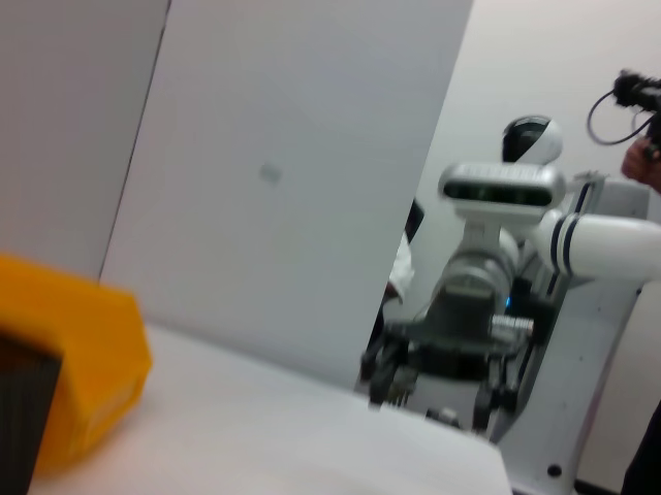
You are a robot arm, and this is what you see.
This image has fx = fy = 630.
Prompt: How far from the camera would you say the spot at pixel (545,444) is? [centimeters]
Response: 211 cm

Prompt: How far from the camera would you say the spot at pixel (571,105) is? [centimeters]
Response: 263 cm

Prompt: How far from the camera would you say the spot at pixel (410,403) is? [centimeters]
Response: 249 cm

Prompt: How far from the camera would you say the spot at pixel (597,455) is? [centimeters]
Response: 297 cm

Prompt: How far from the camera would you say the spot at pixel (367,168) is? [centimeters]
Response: 87 cm

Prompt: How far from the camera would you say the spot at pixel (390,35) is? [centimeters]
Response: 85 cm

